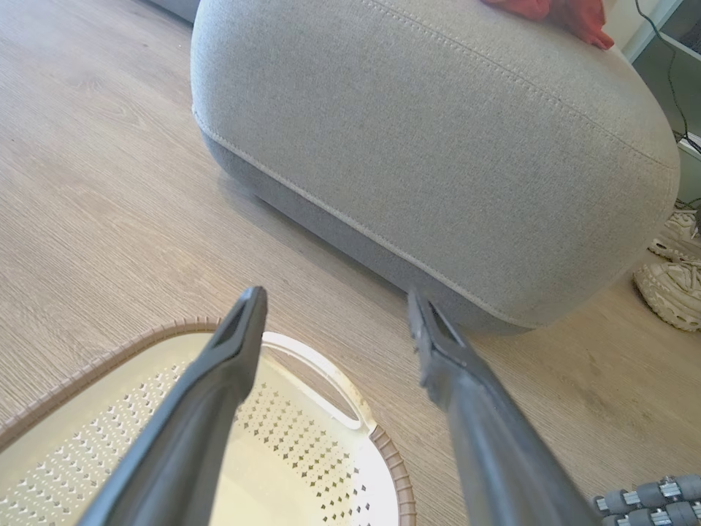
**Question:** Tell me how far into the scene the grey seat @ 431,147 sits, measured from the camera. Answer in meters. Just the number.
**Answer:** 0.352

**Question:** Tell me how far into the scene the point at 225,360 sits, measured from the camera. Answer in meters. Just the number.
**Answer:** 0.078

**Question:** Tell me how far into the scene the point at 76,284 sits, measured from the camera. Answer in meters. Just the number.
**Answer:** 0.408

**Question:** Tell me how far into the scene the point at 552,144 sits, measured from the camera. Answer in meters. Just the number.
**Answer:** 0.314

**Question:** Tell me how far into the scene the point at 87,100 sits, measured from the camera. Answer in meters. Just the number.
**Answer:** 0.605

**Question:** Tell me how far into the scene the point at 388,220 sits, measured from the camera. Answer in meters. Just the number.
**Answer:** 0.423

